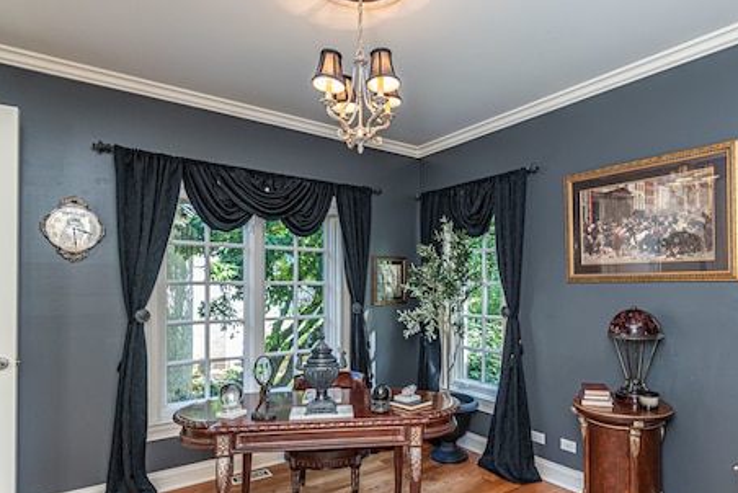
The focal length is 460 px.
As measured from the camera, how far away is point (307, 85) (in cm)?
338

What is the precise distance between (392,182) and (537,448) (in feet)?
8.91

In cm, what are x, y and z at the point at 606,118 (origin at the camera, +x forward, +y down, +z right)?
(306, -87, 163)

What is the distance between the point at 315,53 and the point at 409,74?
0.61 m

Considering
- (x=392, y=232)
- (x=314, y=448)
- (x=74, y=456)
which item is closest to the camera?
(x=314, y=448)

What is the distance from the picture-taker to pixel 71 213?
320cm

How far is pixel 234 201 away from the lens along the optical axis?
365cm

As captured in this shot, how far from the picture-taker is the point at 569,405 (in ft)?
10.3

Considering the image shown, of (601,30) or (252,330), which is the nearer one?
(601,30)

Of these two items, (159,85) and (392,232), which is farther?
(392,232)

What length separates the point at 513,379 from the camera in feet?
11.1

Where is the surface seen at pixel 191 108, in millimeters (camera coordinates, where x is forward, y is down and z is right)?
(3661, -1006, -1286)

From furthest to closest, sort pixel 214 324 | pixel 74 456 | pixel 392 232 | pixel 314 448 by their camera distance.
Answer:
pixel 392 232
pixel 214 324
pixel 74 456
pixel 314 448

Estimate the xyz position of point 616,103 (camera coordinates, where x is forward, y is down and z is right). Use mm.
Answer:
(3003, -954, 1670)

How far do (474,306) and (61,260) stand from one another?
312 cm

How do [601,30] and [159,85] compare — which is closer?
[601,30]

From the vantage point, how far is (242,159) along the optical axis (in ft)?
12.6

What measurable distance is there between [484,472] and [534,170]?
239 cm

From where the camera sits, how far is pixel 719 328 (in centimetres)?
238

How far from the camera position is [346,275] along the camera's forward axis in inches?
165

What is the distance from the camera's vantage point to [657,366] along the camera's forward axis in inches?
104

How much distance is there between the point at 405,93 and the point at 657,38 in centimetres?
161

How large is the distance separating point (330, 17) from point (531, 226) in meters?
2.04
